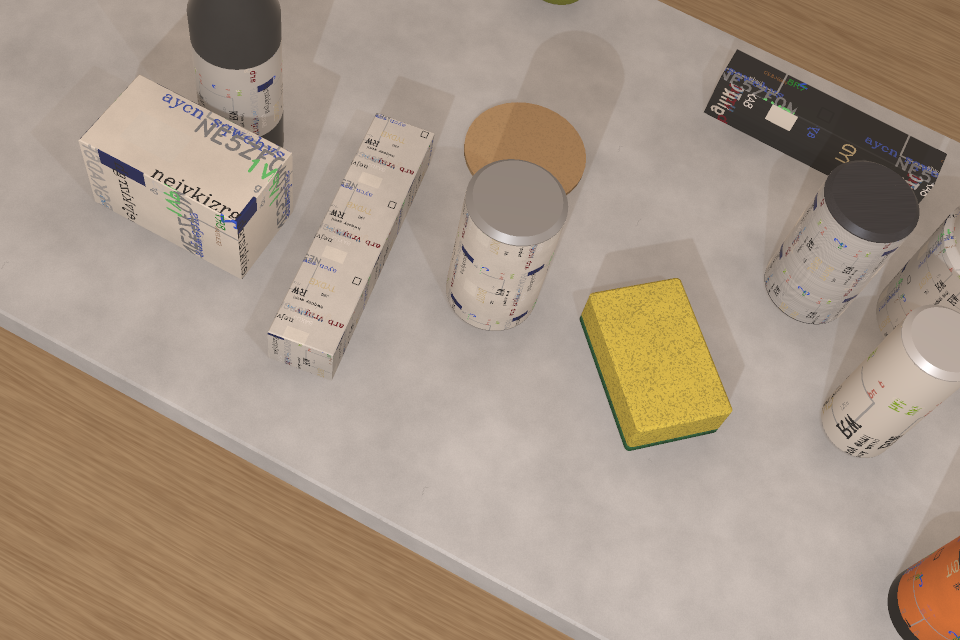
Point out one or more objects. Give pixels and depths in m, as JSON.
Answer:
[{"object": "can", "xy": [505, 243], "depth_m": 0.712}, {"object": "box", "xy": [350, 248], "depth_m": 0.787}]

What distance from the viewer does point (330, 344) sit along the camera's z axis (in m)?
0.75

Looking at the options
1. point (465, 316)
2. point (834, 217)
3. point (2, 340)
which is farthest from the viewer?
point (2, 340)

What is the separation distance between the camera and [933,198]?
92.9 cm

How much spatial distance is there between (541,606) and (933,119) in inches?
64.96

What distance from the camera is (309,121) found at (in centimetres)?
88.2

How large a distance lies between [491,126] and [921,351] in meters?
0.37

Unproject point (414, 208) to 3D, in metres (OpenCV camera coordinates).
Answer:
(-0.049, -0.083, 0.857)

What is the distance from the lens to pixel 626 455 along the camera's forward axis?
0.78m

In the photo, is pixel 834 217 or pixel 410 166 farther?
pixel 410 166

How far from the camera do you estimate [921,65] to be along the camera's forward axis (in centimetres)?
213.6

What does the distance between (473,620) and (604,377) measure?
2.698 ft

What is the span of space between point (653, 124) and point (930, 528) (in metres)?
0.37

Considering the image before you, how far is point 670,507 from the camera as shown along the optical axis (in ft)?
2.53

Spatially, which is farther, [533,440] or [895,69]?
[895,69]

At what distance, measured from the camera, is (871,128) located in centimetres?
89.6

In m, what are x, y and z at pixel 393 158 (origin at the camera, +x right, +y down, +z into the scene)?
(-0.062, -0.116, 0.828)

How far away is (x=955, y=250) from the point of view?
2.499 feet
